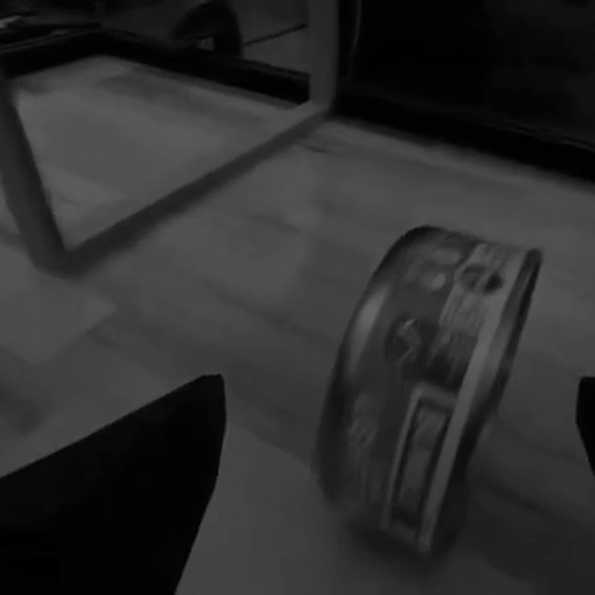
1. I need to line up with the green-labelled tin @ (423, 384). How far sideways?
Looks like 0.005 m to the right.
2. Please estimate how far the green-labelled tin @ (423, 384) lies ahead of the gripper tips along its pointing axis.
The green-labelled tin @ (423, 384) is 0.006 m ahead.
